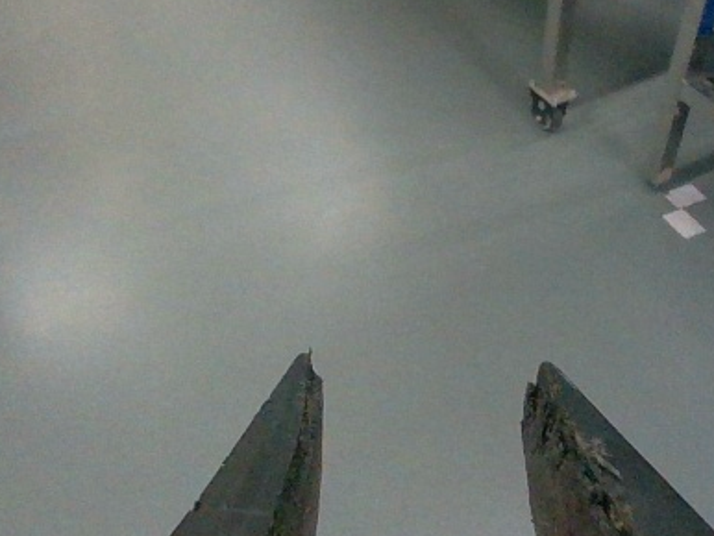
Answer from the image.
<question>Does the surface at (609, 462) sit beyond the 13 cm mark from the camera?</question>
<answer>No.</answer>
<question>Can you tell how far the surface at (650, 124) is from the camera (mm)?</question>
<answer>1621 mm.</answer>
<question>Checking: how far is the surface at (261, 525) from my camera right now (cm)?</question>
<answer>7.2 cm.</answer>
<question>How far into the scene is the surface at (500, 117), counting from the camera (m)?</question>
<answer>1.680 m.</answer>
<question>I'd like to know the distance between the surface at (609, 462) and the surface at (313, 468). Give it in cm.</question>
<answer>3.6 cm.</answer>
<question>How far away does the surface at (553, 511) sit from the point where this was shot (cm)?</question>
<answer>8.9 cm.</answer>
